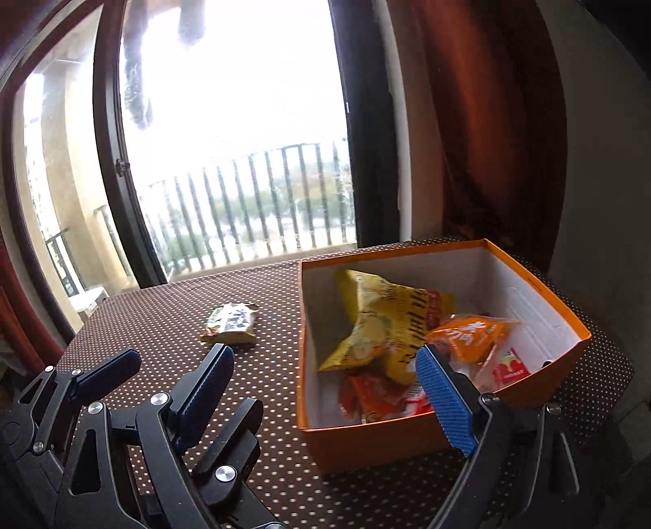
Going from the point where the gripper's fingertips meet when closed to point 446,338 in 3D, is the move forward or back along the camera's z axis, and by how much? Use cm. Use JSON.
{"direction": "forward", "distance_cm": 7.4}

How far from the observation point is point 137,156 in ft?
1.802

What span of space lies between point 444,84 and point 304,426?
61.1 centimetres

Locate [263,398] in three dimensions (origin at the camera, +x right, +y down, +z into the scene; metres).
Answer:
(-0.074, 0.146, 0.276)

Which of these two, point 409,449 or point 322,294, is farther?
point 322,294

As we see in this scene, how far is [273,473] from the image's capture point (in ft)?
0.629

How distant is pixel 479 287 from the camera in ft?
1.112

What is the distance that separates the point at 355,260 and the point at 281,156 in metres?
0.480

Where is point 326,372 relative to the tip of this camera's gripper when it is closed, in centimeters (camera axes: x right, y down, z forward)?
(0.3, 7.7, 16.3)

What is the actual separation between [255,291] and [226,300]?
0.205 feet

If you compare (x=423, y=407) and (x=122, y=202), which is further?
(x=122, y=202)

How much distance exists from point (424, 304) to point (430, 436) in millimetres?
151

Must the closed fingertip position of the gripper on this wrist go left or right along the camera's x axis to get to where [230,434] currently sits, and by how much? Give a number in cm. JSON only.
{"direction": "left", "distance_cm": 3.6}

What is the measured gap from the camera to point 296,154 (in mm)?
649

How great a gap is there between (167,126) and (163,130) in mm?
19

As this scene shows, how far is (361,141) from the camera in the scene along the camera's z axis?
23.57 inches

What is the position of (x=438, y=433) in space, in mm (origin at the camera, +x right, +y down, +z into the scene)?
(96, 128, 163)

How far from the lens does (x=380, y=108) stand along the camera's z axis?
52.8cm

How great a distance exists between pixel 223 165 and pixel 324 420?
2.261 ft

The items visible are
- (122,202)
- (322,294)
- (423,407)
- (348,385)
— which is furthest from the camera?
(122,202)

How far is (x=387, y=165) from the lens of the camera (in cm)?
61.1

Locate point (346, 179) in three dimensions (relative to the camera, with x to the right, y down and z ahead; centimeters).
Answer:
(7.0, -29.9, 70.0)

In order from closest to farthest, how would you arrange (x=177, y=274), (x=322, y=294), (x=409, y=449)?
(x=409, y=449), (x=322, y=294), (x=177, y=274)

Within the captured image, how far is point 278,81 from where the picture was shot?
0.524 m

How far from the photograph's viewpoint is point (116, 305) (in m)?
0.501

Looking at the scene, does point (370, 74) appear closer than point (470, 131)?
No

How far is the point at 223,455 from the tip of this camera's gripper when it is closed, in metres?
0.076
